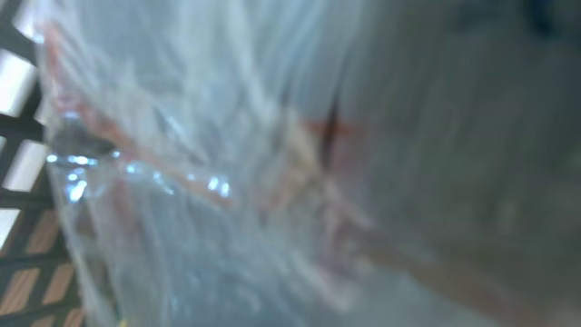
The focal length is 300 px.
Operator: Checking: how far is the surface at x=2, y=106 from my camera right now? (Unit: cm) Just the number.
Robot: 20.3
